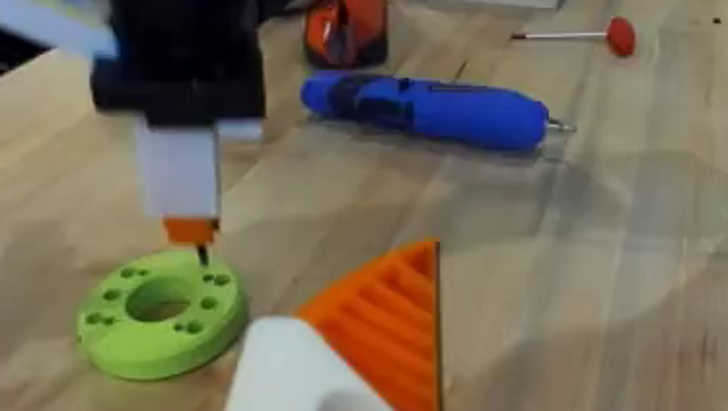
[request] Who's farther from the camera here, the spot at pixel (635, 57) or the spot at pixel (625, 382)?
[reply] spot at pixel (635, 57)
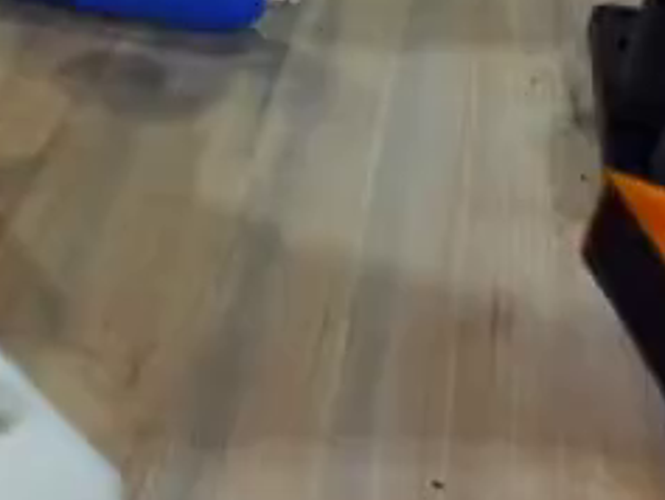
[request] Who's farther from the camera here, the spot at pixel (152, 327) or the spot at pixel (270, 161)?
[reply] spot at pixel (270, 161)
